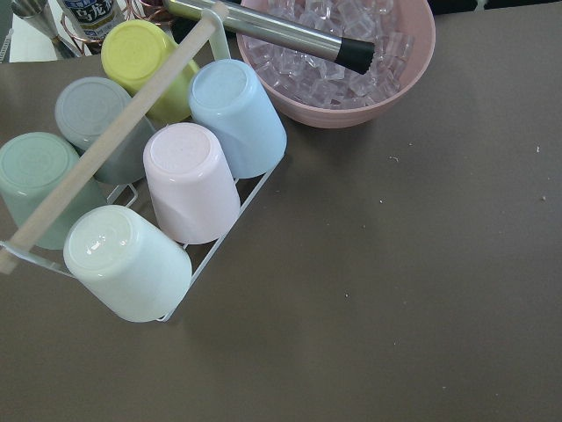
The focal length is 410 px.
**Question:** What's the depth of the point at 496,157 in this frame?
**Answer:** 468 mm.

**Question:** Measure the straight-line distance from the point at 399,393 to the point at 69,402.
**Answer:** 320 mm.

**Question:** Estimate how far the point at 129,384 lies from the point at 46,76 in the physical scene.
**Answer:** 382 mm.

